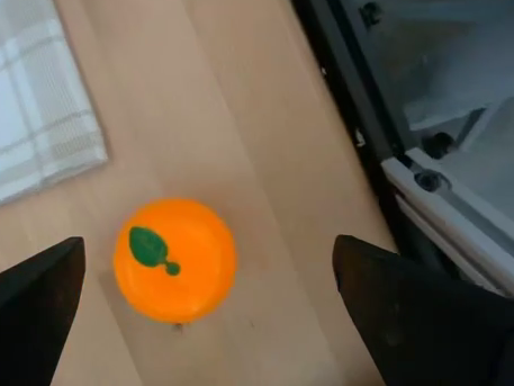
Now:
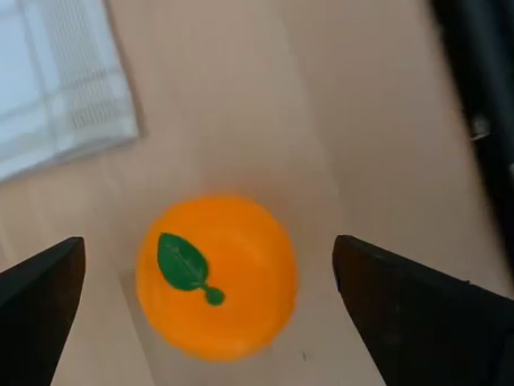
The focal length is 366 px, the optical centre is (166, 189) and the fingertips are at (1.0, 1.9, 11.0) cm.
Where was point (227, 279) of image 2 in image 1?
[181, 256]
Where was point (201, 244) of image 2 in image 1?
[161, 232]
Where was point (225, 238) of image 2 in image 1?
[179, 226]
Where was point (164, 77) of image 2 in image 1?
[126, 114]
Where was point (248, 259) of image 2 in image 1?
[194, 239]
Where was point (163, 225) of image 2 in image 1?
[132, 222]
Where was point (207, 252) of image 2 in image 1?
[166, 237]
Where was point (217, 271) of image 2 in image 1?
[174, 250]
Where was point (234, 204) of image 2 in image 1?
[183, 203]
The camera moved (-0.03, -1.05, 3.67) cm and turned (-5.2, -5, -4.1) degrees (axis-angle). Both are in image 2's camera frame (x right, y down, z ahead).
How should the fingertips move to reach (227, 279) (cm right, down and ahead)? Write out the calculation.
Match in image 1: (181, 256)
Lens distortion: small
Without the rotation = (181, 256) rotated by (5.2, 5, 4.1) degrees = (209, 225)
Parallax in y = 225 − 279 = -54 px
Pixels from centre = 225 − 189 = 36 px
Depth = (focal length × move down − pixels from centre × move ahead) ÷ parallax = (366 × (-1.05) − 36 × 3.67) ÷ (-54) = (-384.3 − 132.12) ÷ (-54) = -516.42 ÷ (-54) = 9.6 cm
Right of the camera = (x − centre x) × depth ÷ focal length = (227 − 166) × 9.6 ÷ 366 = 1.6 cm
Down from the camera = (y − centre y) × depth ÷ focal length = (279 − 189) × 9.6 ÷ 366 = 2.4 cm
From the fingertips = (right, down, depth) − fingertips = (1.6, 2.4, 9.6) − (1.0, 1.9, 11.0) = (0.6, 0.5, -1.4) cm
If I closed now, would that point be between the fingertips? yes
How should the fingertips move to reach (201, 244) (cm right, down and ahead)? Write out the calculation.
Match in image 1: (161, 232)
Lens distortion: small
Without the rotation = (161, 232) rotated by (5.2, 5, 4.1) degrees = (191, 199)
Parallax in y = 199 − 244 = -45 px
Pixels from centre = 199 − 189 = 10 px
Depth = (focal length × move down − pixels from centre × move ahead) ÷ parallax = (366 × (-1.05) − 10 × 3.67) ÷ (-45) = (-384.3 − 36.7) ÷ (-45) = -421 ÷ (-45) = 9.4 cm
Right of the camera = (x − centre x) × depth ÷ focal length = (201 − 166) × 9.4 ÷ 366 = 0.9 cm
Down from the camera = (y − centre y) × depth ÷ focal length = (244 − 189) × 9.4 ÷ 366 = 1.4 cm
From the fingertips = (right, down, depth) − fingertips = (0.9, 1.4, 9.4) − (1.0, 1.9, 11.0) = (-0.1, -0.5, -1.6) cm
If I closed now, would that point be between the fingertips? maybe
